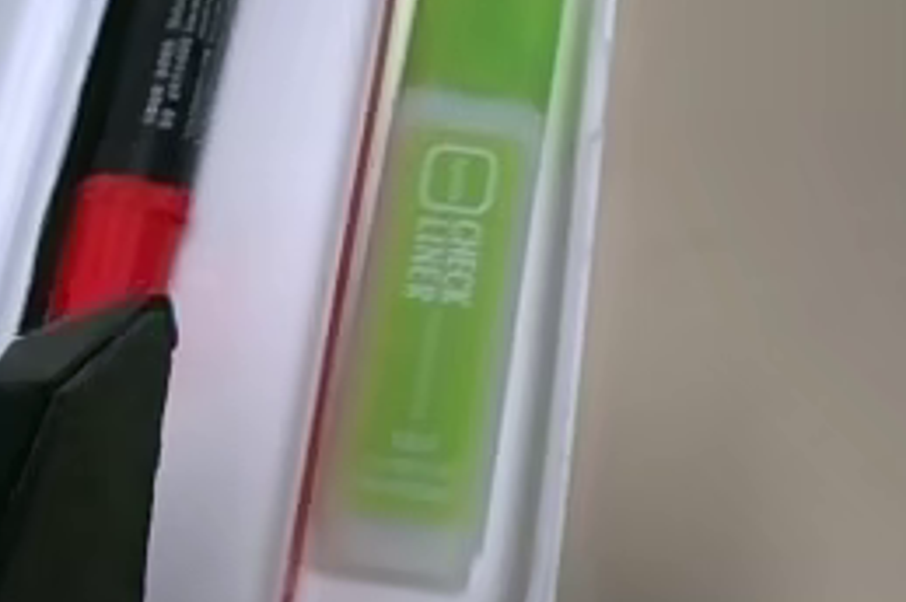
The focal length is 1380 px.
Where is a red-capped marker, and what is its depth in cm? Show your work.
Pixel: (176, 1)
Edge pixels: (102, 29), (220, 63)
Size in the image = √((220 − 102)² + (63 − 29)²) = 123 px
Actual size ≈ 2.0 cm
Depth = focal length × actual size / size in the image = 1380 × 2.0 / 123 = 22.4 cm
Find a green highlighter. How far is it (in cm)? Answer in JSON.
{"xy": [453, 264], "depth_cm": 21.6}
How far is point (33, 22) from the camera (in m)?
0.229
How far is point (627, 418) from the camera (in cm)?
22.0
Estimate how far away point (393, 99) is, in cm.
23.8
